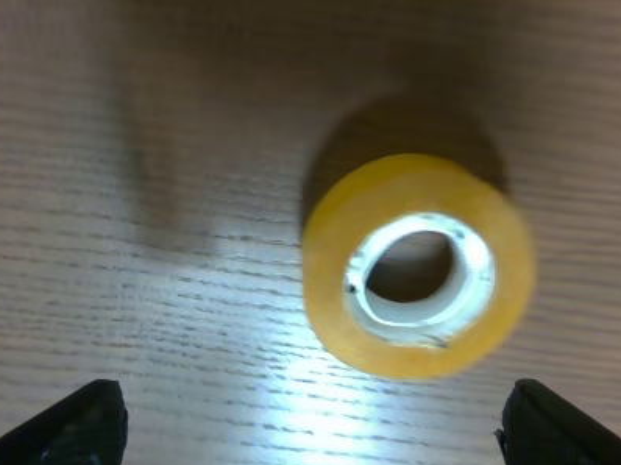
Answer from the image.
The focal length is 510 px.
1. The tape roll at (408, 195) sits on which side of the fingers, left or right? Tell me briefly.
Horizontally, the tape roll at (408, 195) is offset from the gripper to the right.
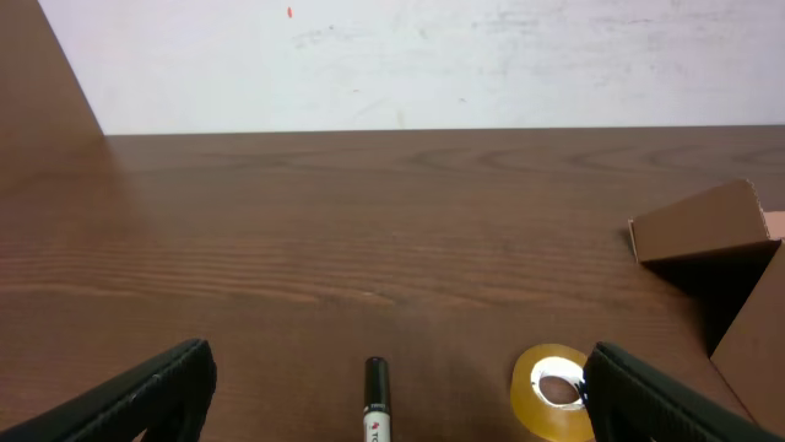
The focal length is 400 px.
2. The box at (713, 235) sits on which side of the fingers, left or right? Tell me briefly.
Horizontally, the box at (713, 235) is offset from the gripper to the right.
